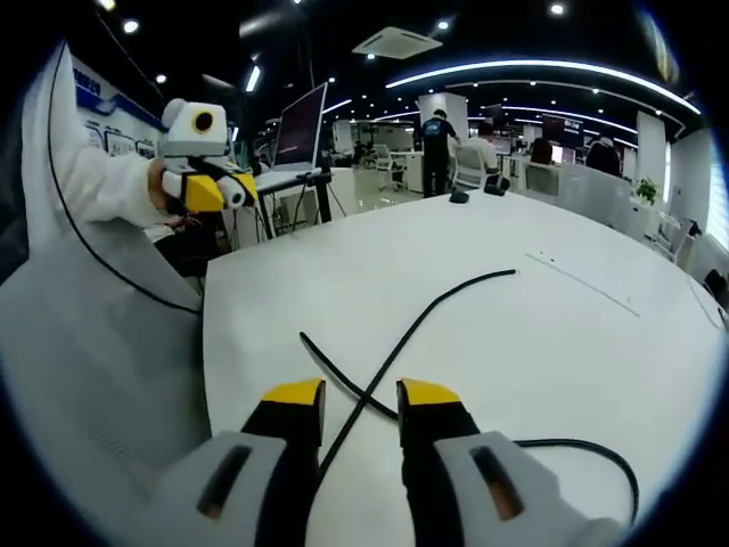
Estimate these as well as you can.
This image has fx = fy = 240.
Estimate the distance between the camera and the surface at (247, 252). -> about 53.5 centimetres
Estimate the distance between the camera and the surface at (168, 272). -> about 30.8 centimetres
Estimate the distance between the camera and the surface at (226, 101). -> about 104.6 centimetres
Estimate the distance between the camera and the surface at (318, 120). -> about 50.6 centimetres
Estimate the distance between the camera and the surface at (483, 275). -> about 35.1 centimetres
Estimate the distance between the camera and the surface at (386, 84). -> about 424.0 centimetres
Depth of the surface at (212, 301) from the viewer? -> about 36.2 centimetres
